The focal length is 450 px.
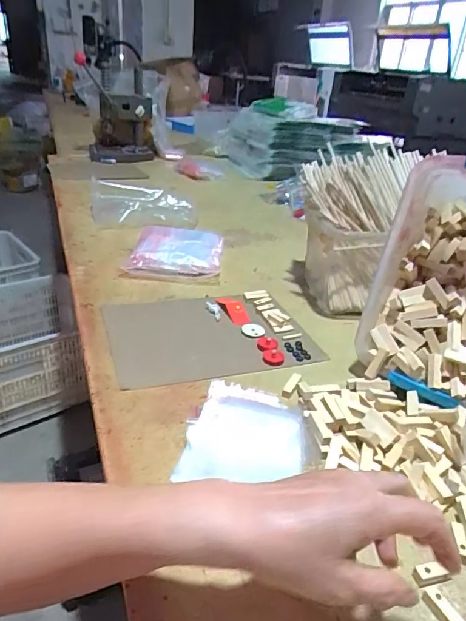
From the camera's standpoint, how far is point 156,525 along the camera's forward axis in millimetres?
258

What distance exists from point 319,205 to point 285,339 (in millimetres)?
221

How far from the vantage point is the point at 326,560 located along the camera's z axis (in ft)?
0.82

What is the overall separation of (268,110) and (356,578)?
1.95m

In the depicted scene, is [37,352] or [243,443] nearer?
[243,443]

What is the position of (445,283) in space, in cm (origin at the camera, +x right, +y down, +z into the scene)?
(27.3, -3.5, 57.9)

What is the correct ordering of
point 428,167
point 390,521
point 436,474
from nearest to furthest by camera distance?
point 390,521 → point 436,474 → point 428,167

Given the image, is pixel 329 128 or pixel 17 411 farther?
pixel 329 128

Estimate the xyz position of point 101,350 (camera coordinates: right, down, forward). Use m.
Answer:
(-0.174, 0.053, 0.597)

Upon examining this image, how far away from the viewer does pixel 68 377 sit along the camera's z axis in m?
1.58

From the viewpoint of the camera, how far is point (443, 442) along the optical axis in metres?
0.47

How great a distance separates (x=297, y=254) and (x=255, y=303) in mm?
261

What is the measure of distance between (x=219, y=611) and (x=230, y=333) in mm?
401

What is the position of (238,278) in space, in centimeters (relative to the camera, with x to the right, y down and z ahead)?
(1.0, -6.2, 87.8)

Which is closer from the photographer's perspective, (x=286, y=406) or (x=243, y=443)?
(x=243, y=443)

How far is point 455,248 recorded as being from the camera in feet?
1.92

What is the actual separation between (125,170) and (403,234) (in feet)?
4.47

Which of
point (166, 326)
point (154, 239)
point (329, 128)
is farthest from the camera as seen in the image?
point (329, 128)

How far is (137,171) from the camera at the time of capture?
1.69 metres

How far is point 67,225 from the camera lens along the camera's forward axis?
103.9cm

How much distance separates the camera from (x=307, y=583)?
0.817 ft

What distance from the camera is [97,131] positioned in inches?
75.22

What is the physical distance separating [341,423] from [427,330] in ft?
0.54
